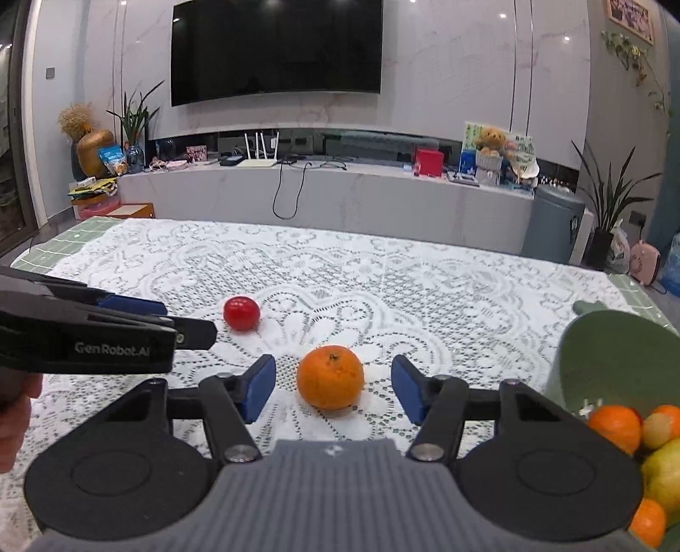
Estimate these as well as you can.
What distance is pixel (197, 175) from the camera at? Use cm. 153.2 centimetres
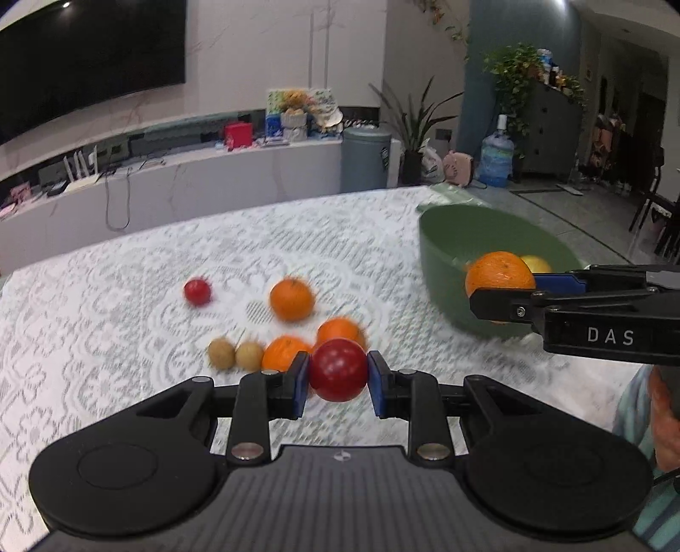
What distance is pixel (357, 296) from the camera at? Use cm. 35.0 centimetres
